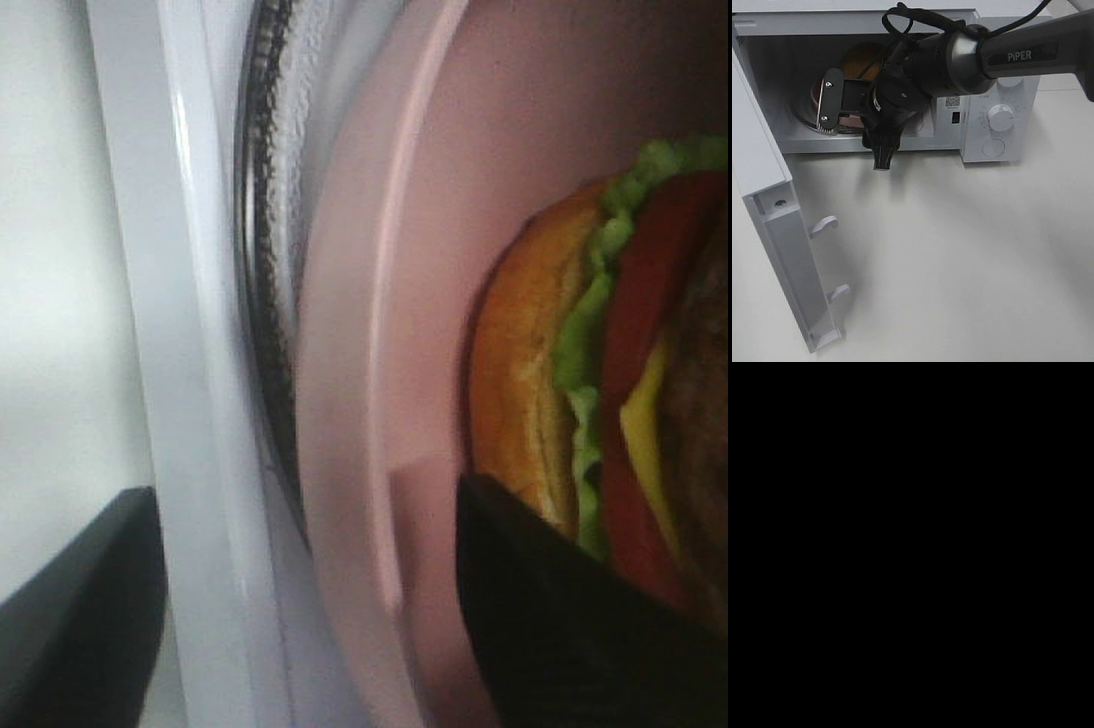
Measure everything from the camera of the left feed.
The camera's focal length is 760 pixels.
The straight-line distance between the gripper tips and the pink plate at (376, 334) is 4.2 cm.
